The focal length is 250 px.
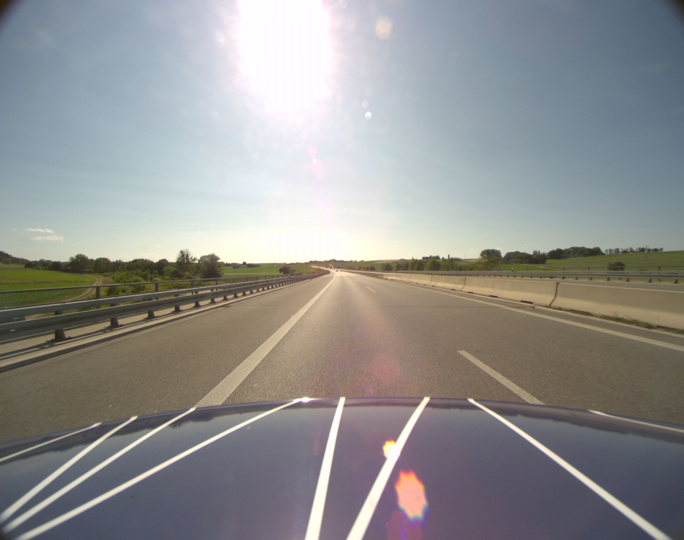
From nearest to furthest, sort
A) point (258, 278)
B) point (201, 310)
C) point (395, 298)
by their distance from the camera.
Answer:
point (201, 310) < point (395, 298) < point (258, 278)

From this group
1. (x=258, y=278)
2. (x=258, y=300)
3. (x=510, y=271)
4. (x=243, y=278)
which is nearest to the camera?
(x=258, y=300)

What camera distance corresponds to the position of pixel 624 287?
627 inches

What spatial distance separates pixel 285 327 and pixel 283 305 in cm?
464

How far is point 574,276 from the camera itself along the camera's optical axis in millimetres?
22464

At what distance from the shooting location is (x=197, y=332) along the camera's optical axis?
7178 millimetres

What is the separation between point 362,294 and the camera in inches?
636

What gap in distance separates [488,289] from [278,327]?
9.87 m

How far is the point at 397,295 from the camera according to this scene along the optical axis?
49.1ft

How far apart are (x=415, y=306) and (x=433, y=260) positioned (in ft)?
213

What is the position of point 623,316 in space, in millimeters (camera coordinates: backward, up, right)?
(-5997, -1118, 6826)

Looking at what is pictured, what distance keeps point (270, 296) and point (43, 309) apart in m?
10.8

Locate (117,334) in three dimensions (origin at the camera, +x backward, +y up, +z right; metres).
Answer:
(-6.79, -1.77, -6.12)

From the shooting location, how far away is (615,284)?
18.3m

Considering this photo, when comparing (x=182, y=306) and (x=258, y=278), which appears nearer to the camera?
(x=182, y=306)

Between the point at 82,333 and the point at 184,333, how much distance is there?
108 inches

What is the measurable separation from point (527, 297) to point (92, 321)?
43.9 ft

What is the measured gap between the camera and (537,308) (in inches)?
335

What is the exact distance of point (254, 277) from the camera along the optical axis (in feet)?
68.7

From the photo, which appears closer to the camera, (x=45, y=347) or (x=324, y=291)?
(x=45, y=347)

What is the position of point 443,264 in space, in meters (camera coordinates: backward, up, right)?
(-63.75, 1.30, 26.02)

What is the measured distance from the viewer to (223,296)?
41.8ft

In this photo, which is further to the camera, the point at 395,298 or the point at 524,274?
the point at 524,274
